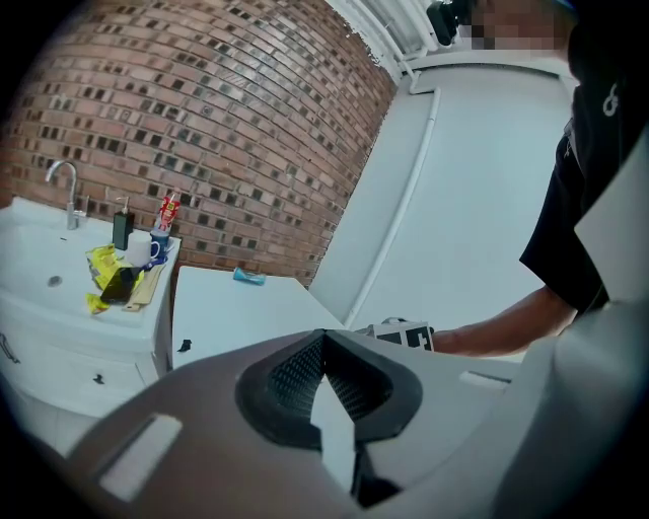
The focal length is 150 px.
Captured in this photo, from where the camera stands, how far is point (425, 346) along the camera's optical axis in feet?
0.616

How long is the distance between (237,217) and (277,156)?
344 millimetres

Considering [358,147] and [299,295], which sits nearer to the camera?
[299,295]

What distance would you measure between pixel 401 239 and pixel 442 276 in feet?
0.892

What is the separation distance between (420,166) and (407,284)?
2.129ft

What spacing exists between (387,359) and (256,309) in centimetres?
53.8

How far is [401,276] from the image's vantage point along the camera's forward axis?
0.718 m

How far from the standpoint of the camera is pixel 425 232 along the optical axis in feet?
2.188

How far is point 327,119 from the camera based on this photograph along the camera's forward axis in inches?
26.92

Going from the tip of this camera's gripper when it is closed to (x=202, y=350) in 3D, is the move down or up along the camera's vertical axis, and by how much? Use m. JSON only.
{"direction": "down", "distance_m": 0.163}

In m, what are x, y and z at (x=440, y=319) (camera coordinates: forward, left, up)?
(0.555, -0.507, -0.279)

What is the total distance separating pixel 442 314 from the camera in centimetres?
55.4

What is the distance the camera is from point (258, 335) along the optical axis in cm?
40.1

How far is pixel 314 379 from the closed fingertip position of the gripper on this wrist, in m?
0.040

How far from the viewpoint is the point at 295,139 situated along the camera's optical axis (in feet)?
2.123

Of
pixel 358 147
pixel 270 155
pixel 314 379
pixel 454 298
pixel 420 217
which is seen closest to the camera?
pixel 314 379

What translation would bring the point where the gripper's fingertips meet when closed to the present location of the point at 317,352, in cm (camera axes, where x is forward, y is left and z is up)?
(-1.8, 1.3, -1.0)

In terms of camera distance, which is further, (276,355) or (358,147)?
(358,147)

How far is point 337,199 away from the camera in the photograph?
3.172 ft

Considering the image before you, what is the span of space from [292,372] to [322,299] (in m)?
0.998

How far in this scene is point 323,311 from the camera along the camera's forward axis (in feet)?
2.307

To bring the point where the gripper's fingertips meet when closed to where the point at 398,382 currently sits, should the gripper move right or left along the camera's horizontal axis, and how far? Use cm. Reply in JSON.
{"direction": "right", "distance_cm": 2.0}

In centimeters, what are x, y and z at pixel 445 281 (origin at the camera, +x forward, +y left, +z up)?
(57.3, -53.1, -10.9)

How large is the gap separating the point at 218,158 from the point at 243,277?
51.5cm

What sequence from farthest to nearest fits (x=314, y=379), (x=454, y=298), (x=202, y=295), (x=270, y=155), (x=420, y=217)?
(x=420, y=217) > (x=270, y=155) > (x=454, y=298) > (x=202, y=295) > (x=314, y=379)

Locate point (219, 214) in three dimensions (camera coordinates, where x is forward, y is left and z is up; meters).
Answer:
(0.591, 0.470, 0.189)

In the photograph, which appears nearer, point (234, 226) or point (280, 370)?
point (280, 370)
